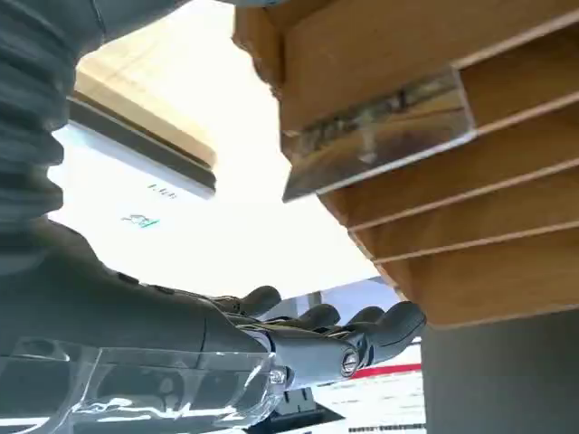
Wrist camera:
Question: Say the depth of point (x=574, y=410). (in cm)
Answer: Point (x=574, y=410) sits about 20.4 cm away.

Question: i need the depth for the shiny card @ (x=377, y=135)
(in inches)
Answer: Close to 4.3 in.

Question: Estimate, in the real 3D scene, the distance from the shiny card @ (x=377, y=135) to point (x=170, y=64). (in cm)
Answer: About 15.0 cm, straight-line.

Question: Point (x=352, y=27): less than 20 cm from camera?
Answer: Yes

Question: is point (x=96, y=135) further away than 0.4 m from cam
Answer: No

